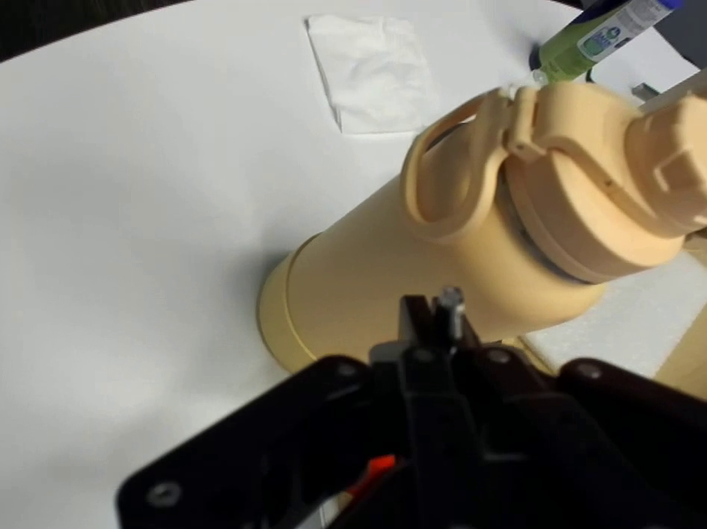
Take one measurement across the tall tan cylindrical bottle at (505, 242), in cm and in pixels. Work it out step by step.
Actual span ≈ 9.0 cm
Endpoints: (434, 124), (554, 323)
Span in the image = √((554 - 434)² + (323 - 124)²) = 232 px
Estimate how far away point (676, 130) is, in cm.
16.4
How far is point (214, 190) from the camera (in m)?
0.37
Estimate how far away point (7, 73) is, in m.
0.33
